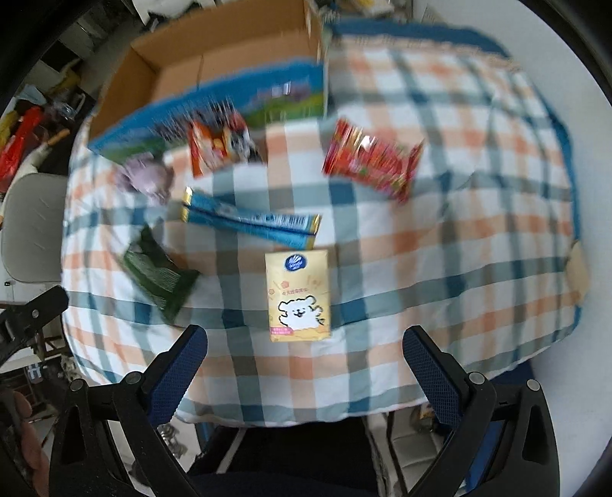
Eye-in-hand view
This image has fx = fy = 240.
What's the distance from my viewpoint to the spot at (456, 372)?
approx. 69 millimetres
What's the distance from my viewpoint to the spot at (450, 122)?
approx. 257 millimetres
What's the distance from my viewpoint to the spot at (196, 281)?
approx. 278 millimetres
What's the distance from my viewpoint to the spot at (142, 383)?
approx. 63 millimetres
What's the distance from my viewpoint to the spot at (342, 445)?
approx. 272 millimetres
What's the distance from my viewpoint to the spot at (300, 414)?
approx. 262 millimetres
